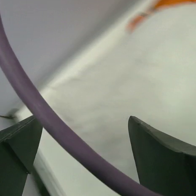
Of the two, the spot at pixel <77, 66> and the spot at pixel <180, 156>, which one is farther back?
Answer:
the spot at pixel <77, 66>
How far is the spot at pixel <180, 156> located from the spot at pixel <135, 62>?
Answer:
about 45.4 cm
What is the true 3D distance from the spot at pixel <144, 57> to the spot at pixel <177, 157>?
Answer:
about 45.4 cm
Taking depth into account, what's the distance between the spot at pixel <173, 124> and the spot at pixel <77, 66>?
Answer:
about 34.4 cm
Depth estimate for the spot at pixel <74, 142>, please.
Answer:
about 6.0 cm
